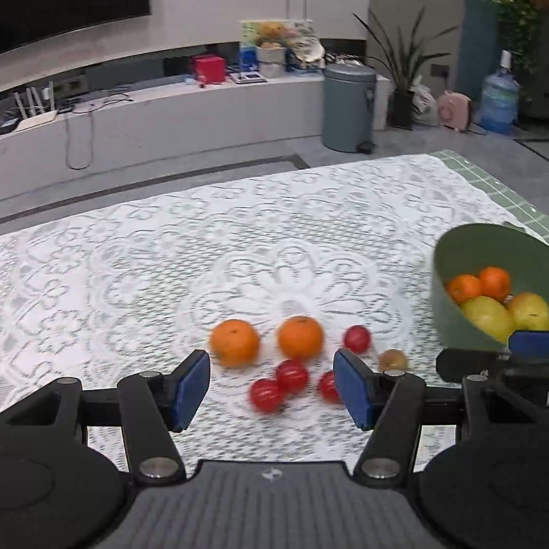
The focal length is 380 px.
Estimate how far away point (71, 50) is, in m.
1.42
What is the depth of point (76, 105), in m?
1.52
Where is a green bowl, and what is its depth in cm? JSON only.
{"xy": [470, 248], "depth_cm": 39.8}
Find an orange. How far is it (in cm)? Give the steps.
Position in the image: (233, 339)
Opposite edges: (221, 323), (249, 363)
Size in the image = √((249 - 221)² + (363 - 323)²) = 49 px
Real size ≈ 4.5 cm
Distance = focal length × real size / size in the image = 380 × 4.5 / 49 = 34.9 cm
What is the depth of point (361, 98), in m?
1.57
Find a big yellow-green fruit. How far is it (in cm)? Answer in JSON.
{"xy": [484, 312], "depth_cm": 31.7}
